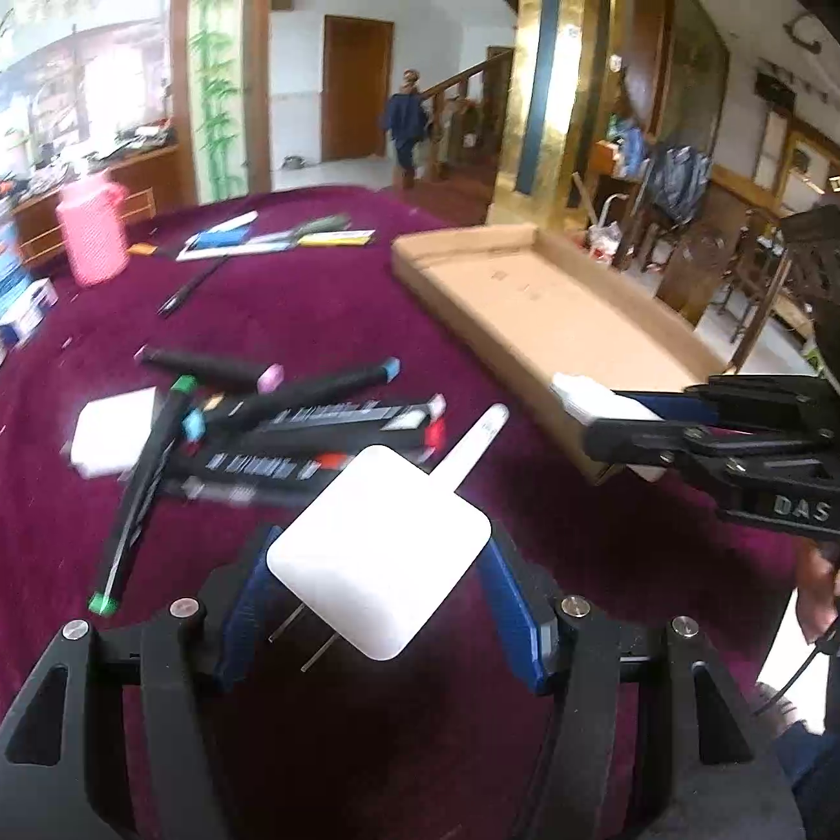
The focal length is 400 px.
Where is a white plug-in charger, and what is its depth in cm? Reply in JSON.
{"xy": [378, 557], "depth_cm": 9.7}
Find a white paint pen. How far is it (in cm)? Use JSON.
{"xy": [477, 443], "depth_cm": 21.8}
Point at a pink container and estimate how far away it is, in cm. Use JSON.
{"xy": [92, 236], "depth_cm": 35.1}
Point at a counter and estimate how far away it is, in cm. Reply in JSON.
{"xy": [302, 311], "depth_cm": 34.8}
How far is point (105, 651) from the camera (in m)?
0.06
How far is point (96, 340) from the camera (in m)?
0.31
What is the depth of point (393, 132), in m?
2.56
